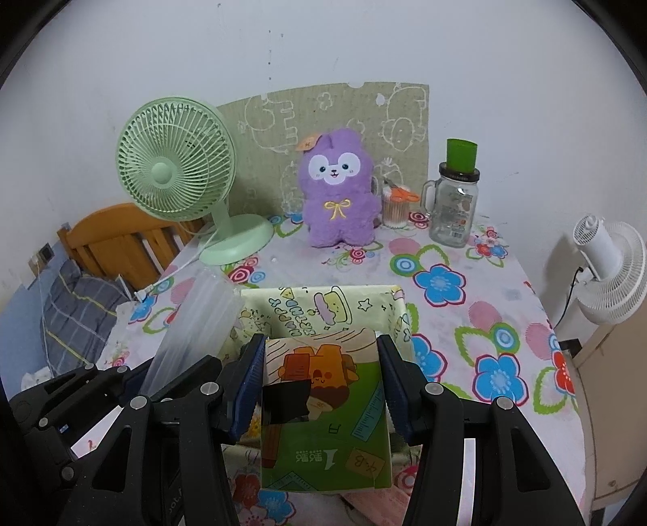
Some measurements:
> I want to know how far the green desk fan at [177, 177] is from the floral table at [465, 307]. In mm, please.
450 millimetres
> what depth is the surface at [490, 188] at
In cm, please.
44.2 centimetres
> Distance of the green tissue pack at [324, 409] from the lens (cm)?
8.7 centimetres
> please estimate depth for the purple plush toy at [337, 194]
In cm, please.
40.0 centimetres
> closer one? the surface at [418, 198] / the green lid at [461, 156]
The green lid at [461, 156]
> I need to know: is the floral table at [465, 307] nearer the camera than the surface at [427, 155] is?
Yes
